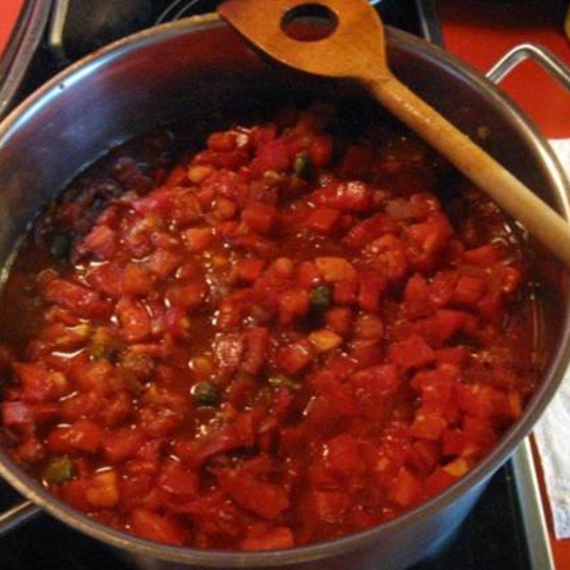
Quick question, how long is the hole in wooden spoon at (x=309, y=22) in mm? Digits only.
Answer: 25
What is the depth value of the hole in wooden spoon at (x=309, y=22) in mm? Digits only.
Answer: 577
